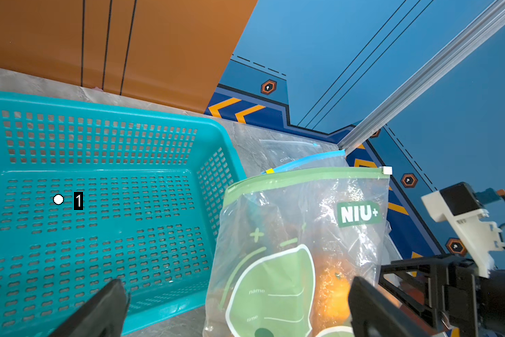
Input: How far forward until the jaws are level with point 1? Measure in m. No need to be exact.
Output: 0.20 meters
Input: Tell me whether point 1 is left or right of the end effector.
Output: left
